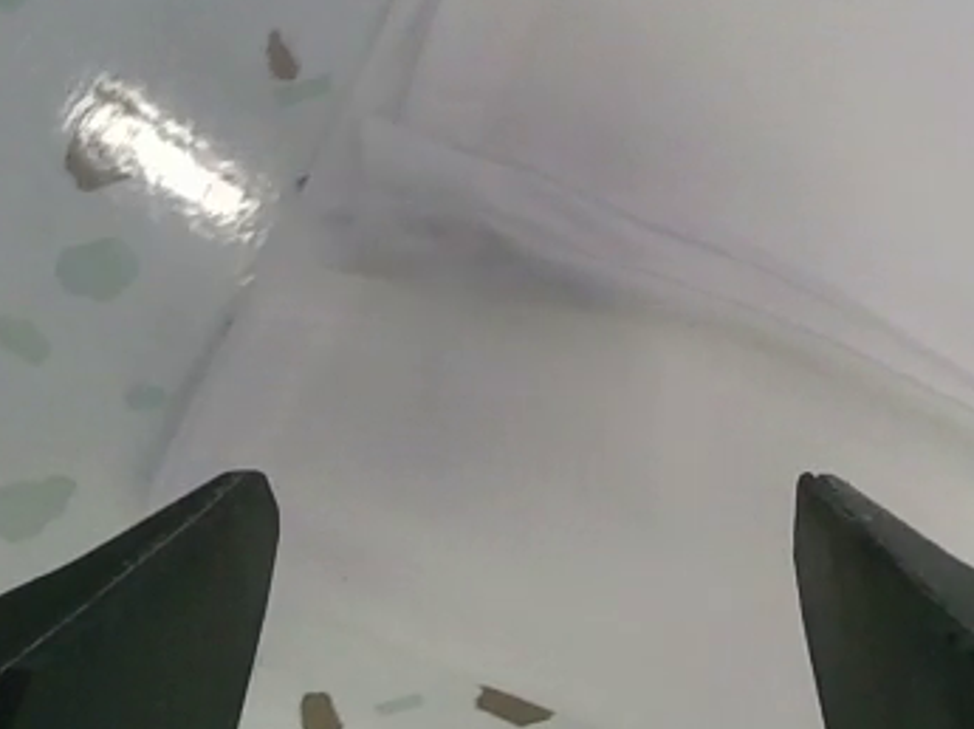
(1) Fingertips to the white cloth at (859, 9): how far?
Solution: around 110 millimetres
